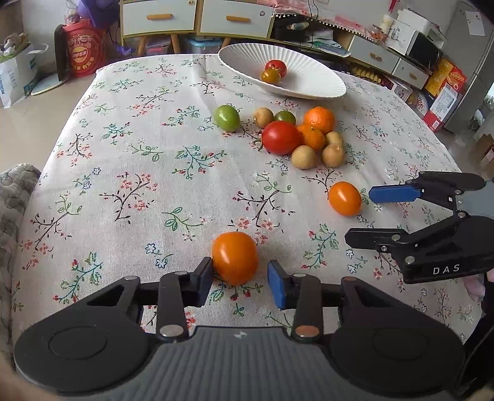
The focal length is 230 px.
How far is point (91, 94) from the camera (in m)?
0.264
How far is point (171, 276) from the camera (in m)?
0.100
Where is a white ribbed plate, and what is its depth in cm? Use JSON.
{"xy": [309, 83], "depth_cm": 33.4}
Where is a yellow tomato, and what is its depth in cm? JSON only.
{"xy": [271, 76], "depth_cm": 30.0}
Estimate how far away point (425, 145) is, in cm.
35.5
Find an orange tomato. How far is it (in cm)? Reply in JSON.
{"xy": [235, 258], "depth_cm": 14.1}
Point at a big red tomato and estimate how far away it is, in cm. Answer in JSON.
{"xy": [281, 137], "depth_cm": 21.6}
